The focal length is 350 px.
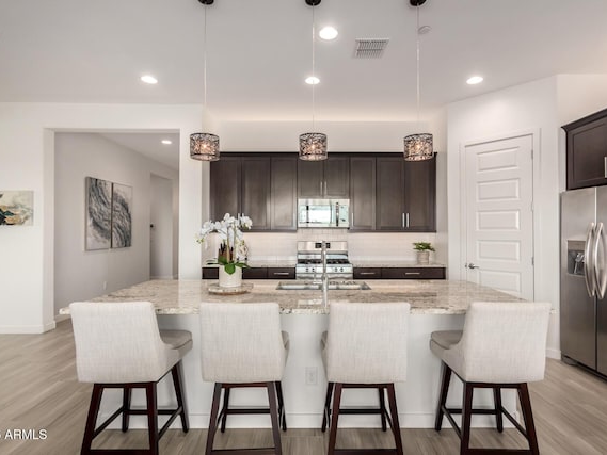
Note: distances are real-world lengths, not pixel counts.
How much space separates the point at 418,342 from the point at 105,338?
1.90 meters

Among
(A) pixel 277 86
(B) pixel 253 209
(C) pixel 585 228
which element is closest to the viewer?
(C) pixel 585 228

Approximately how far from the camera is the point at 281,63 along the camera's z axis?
3367mm

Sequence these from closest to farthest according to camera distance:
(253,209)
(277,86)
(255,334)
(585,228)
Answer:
(255,334) < (585,228) < (277,86) < (253,209)

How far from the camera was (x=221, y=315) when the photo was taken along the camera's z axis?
71.6 inches

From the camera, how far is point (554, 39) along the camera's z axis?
290cm

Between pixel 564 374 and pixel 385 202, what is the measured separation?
2.72m

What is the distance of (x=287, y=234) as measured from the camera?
205 inches

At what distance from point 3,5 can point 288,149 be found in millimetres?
3208

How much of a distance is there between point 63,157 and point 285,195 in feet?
10.8

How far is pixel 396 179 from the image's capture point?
486cm

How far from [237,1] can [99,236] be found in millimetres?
4835

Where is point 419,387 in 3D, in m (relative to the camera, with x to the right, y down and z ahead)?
(0.80, 1.09, 2.37)

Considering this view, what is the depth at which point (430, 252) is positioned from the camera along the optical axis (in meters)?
5.05

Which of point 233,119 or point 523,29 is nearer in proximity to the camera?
point 523,29

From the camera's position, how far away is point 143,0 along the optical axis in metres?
2.46

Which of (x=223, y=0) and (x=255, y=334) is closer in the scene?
(x=255, y=334)

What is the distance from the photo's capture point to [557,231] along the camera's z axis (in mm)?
3557

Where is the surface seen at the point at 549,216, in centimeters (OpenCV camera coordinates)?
(260, -11, 362)

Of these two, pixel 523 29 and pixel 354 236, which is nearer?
pixel 523 29

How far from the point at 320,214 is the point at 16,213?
388 cm

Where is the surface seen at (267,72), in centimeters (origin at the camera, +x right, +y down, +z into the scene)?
(-37, -157, 357)

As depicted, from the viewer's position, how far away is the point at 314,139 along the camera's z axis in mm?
2575
